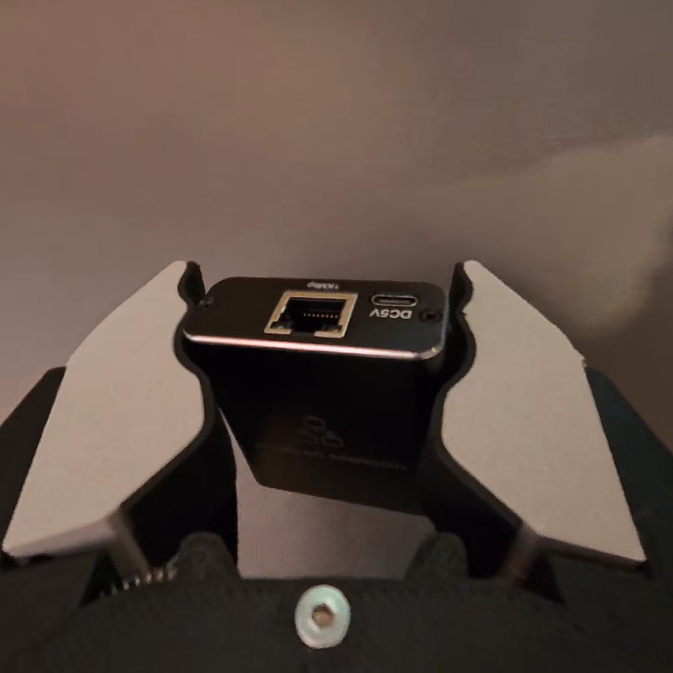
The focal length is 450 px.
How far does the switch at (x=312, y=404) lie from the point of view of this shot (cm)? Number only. 9.6
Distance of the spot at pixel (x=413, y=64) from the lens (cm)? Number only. 19.0
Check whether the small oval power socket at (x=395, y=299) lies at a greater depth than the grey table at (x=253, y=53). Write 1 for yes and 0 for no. 0
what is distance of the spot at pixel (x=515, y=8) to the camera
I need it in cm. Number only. 18.6
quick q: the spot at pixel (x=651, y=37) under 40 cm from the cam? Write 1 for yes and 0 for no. 1
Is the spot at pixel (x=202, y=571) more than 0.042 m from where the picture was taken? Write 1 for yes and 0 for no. 1
